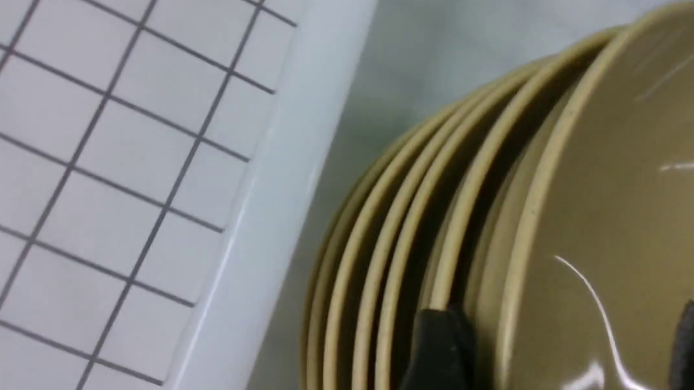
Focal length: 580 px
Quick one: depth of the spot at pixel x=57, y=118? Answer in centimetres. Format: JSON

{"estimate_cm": 29}

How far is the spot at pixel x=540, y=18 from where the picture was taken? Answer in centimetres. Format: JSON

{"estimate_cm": 36}

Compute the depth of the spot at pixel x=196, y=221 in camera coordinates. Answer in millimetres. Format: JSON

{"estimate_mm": 297}

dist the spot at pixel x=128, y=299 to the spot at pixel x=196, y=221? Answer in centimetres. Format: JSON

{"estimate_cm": 5}

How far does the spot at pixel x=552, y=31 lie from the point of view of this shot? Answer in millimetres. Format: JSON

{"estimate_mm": 364}

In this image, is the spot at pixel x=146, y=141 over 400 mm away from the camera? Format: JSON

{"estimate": false}

